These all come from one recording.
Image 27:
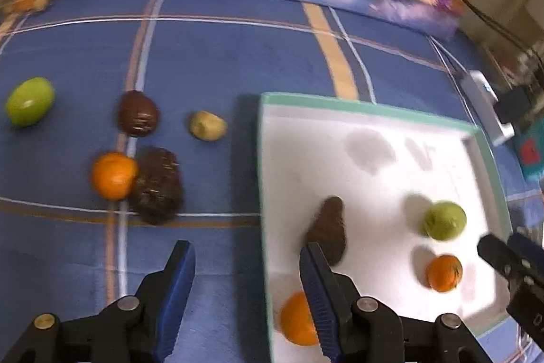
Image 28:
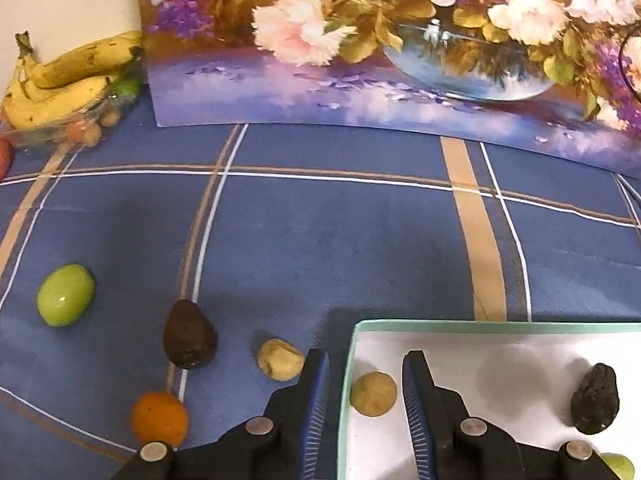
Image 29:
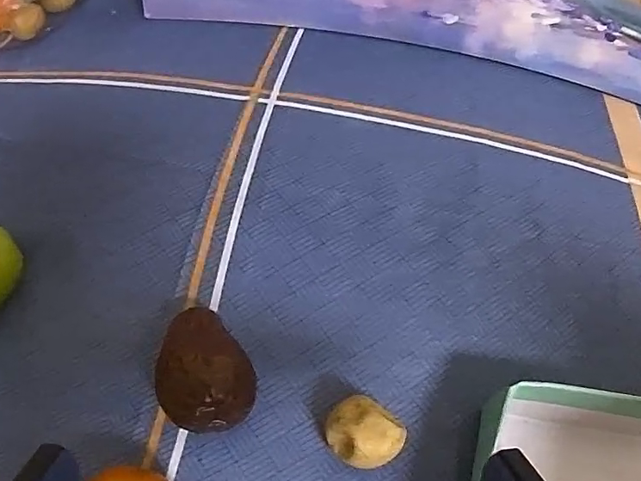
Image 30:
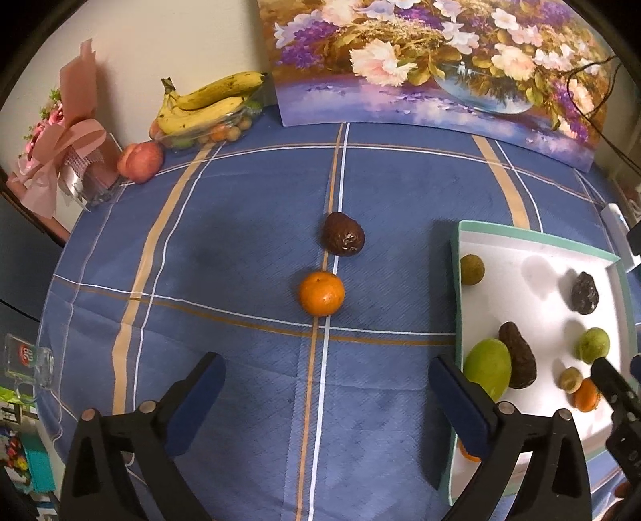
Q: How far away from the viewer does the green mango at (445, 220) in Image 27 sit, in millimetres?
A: Approximately 206 mm.
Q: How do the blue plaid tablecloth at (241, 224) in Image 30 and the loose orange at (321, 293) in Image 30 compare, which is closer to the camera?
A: Closer: the loose orange
